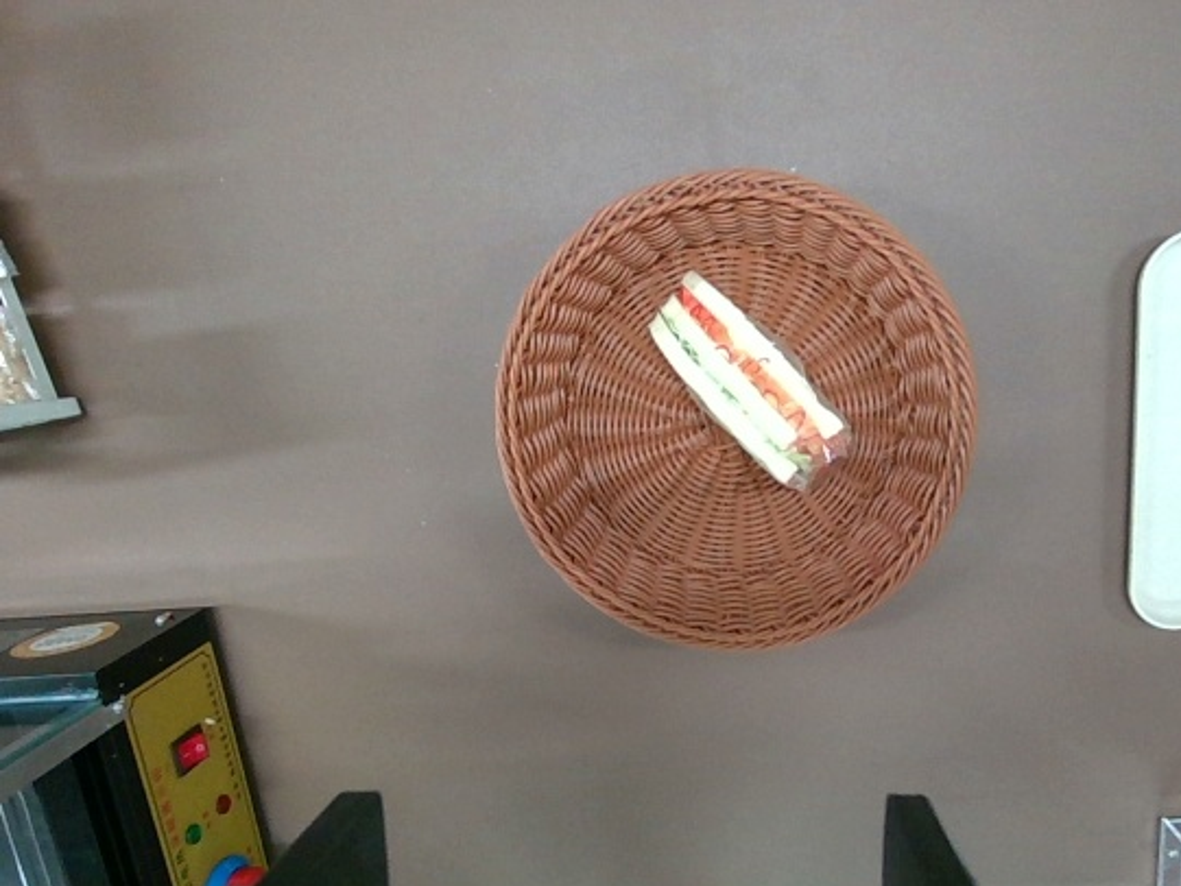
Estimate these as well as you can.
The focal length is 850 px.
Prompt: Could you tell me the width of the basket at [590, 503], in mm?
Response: about 290 millimeters

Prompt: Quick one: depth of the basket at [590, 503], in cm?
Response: about 57.6 centimeters

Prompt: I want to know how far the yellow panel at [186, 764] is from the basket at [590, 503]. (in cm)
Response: about 33.7 centimeters

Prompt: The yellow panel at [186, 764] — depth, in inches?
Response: about 23.1 inches

